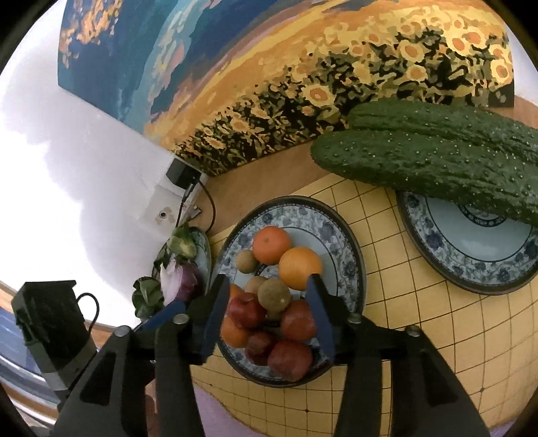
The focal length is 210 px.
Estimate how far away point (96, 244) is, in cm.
31.8
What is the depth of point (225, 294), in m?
0.107
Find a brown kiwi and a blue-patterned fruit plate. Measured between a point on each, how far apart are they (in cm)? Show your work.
Brown kiwi: pixel (274, 294), depth ≈ 14.1 cm
Blue-patterned fruit plate: pixel (346, 242), depth ≈ 14.4 cm
Offset across the image ≈ 6.5 cm
Depth offset = 14.4 - 14.1 = 0.3 cm
Distance = √(offset across the image² + depth offset²) = √(6.5² + 0.3²) = 6.5 cm
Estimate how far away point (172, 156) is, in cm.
34.3
